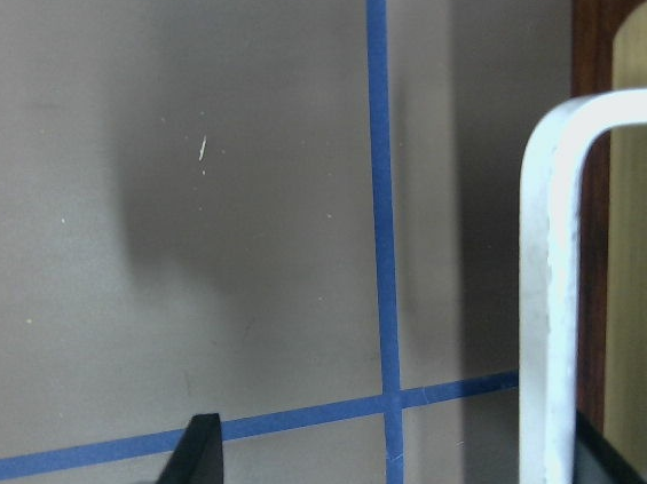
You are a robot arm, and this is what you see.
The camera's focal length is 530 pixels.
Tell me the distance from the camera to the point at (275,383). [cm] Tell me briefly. Depth: 26.2 cm.
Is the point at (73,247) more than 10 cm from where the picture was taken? yep
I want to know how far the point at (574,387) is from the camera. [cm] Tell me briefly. About 13.2 cm from the camera.
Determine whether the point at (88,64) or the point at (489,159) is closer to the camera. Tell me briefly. Pretty sure it's the point at (88,64).
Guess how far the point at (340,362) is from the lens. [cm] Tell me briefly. It's roughly 26.9 cm from the lens.
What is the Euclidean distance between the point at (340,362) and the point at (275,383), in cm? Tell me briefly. Roughly 3.4 cm.
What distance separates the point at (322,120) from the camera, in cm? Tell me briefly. The depth is 24.8 cm.
